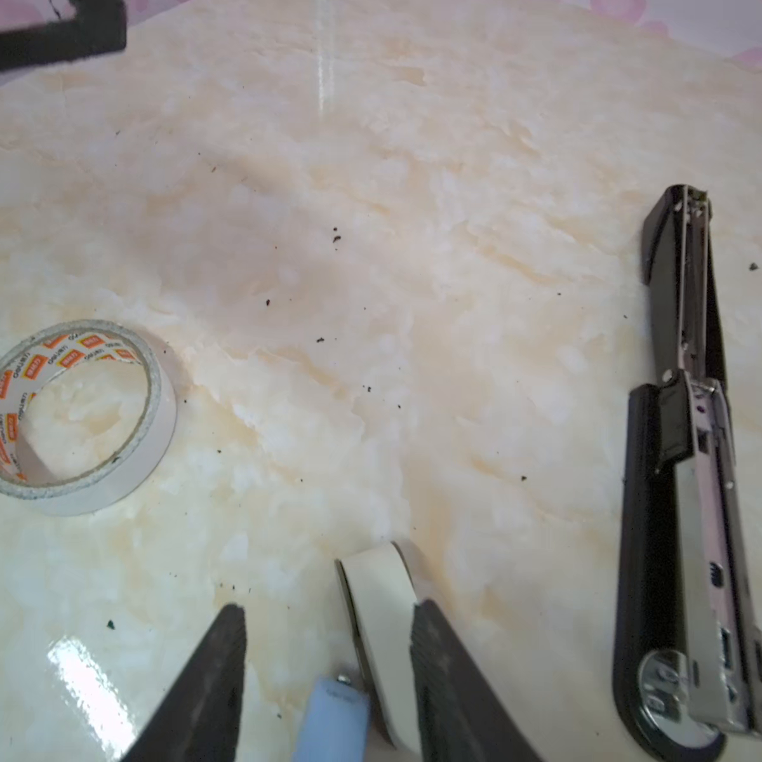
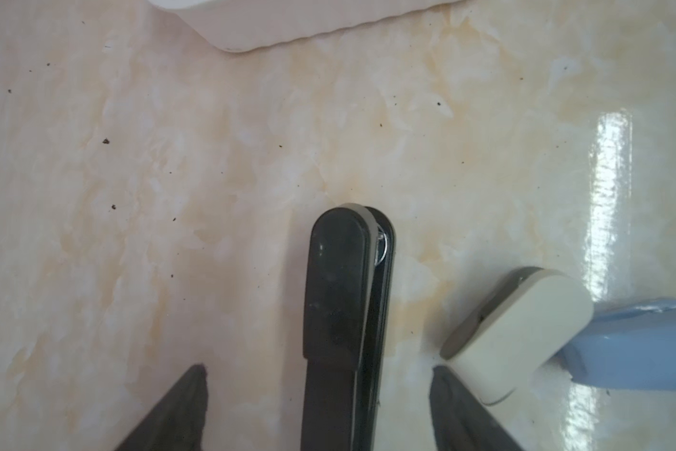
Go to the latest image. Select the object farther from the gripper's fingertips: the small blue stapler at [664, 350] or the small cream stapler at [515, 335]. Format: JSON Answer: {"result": "small blue stapler"}
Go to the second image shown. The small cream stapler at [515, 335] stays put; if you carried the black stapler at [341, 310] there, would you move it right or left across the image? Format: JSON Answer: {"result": "right"}
